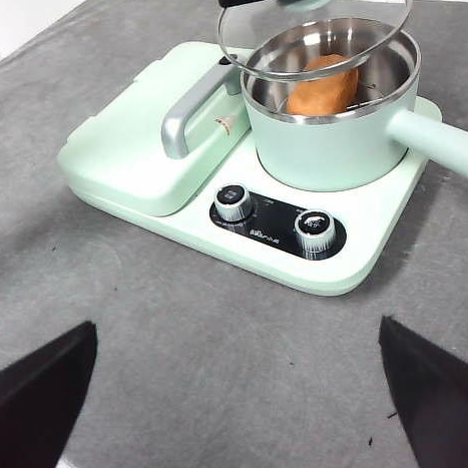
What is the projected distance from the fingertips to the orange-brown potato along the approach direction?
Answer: 0.303 meters
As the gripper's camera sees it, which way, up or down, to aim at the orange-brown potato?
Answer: up
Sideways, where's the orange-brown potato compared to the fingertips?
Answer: 0.077 meters right
